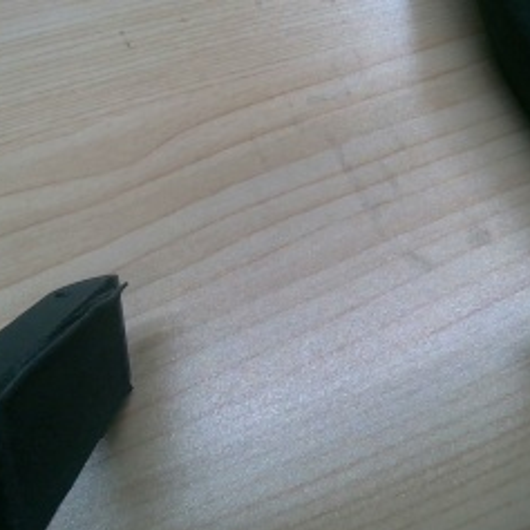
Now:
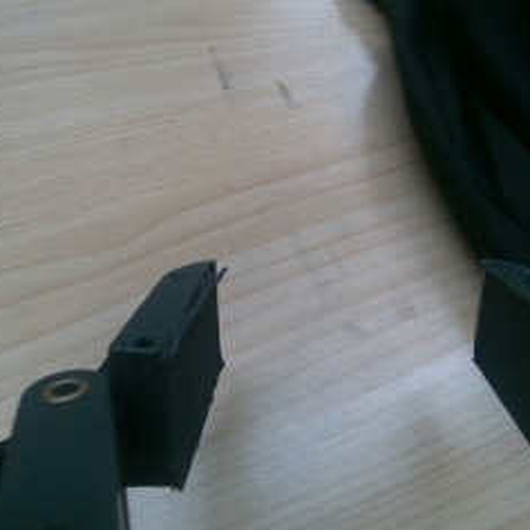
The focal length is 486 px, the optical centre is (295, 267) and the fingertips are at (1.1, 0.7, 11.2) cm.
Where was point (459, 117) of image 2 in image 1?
out of view
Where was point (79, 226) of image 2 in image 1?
[80, 144]
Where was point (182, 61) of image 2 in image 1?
out of view
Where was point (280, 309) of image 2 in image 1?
[326, 235]
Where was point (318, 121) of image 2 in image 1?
[359, 16]
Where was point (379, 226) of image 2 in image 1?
[440, 136]
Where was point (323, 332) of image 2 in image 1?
[379, 261]
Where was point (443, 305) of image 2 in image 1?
[524, 227]
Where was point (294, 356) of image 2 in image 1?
[345, 291]
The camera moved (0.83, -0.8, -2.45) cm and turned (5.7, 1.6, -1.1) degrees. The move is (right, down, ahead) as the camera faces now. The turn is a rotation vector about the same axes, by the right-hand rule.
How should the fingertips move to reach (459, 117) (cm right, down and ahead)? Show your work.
Match in image 1: out of view, so can't triangulate
Depth by eye ≈ 17.2 cm
Right of the camera = (x − centre x) × depth / focal length = (459 − 295) × 17.2 / 486 = 5.8 cm
Down from the camera = (y − centre y) × depth / focal length = (117 − 267) × 17.2 / 486 = -5.3 cm
Offset = (right, down, depth) − fingertips = (5.8, -5.3, 17.2) − (1.1, 0.7, 11.2) = (4.7, -6.0, 6.0) cm
If I closed now, would that point be between the fingertips? no
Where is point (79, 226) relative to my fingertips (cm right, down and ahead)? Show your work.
Match in image 1: (80, 144)
Lens distortion: small
Without the rotation = (80, 144) rotated by (-5.7, -1.6, 1.1) degrees = (70, 189)
Parallax in y = 189 − 226 = -37 px
Pixels from centre = 189 − 267 = -78 px
Depth = (focal length × move down − pixels from centre × move ahead) / parallax = (486 × (-0.8) − (-78) × (-2.45)) / (-37) = (-388.8 − 191.1) / (-37) = -579.9 / (-37) = 15.7 cm
Right of the camera = (x − centre x) × depth / focal length = (79 − 295) × 15.7 / 486 = -7.0 cm
Down from the camera = (y − centre y) × depth / focal length = (226 − 267) × 15.7 / 486 = -1.3 cm
Offset = (right, down, depth) − fingertips = (-7.0, -1.3, 15.7) − (1.1, 0.7, 11.2) = (-8.1, -2.0, 4.5) cm
If I closed now, would that point be between the fingertips? no
